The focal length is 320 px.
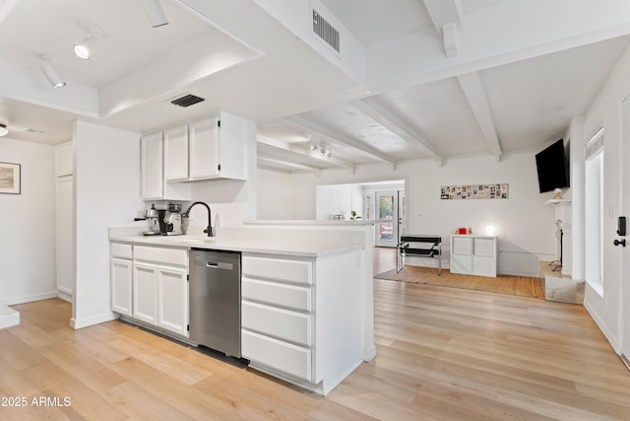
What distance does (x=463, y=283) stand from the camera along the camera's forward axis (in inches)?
204

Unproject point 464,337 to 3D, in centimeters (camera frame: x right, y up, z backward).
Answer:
(136, -116, -288)

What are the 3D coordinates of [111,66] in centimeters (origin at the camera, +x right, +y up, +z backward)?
(-170, 120, -265)

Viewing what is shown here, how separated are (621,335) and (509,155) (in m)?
4.36

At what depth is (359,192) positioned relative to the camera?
11344 mm

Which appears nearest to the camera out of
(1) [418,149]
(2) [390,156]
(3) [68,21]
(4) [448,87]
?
(3) [68,21]

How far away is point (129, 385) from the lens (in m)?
2.05

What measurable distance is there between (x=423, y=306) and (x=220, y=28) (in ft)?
11.8

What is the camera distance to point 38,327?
311 centimetres

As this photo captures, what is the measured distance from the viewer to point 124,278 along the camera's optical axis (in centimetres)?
324

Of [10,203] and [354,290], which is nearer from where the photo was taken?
[354,290]

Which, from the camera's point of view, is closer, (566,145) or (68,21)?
(68,21)

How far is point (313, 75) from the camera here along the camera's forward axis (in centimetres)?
227

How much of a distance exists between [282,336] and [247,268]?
19.9 inches

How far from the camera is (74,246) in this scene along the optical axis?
323cm

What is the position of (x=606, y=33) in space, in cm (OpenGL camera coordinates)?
(164, 99, -178)

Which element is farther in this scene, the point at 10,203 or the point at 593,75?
the point at 10,203

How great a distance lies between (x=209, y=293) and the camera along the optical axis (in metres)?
2.44

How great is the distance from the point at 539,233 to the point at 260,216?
618 cm

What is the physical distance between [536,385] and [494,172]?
16.4 ft

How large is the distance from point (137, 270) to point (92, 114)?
5.21 ft

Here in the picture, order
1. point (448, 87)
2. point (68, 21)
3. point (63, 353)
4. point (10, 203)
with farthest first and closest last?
1. point (10, 203)
2. point (448, 87)
3. point (63, 353)
4. point (68, 21)

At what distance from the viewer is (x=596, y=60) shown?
2590mm
